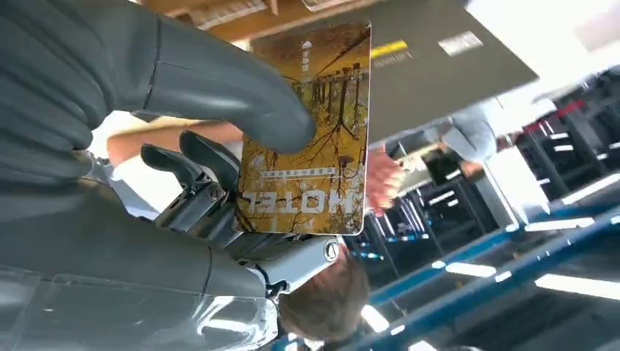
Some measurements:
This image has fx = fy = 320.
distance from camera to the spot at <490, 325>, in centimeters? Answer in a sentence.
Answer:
Measured from the camera, the spot at <490, 325> is 313.2 cm away.
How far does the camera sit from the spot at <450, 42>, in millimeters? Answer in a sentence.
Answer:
The estimated depth of the spot at <450, 42> from the camera is 473 mm.
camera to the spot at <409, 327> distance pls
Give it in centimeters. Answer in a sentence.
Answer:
From the lens, the spot at <409, 327> is about 329.8 cm away.
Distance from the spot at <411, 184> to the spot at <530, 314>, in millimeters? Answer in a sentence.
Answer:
Taking depth into account, the spot at <530, 314> and the spot at <411, 184> are 1739 mm apart.
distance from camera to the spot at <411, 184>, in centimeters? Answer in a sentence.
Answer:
The range from the camera to the spot at <411, 184> is 295.5 cm.
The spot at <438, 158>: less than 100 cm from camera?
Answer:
nope
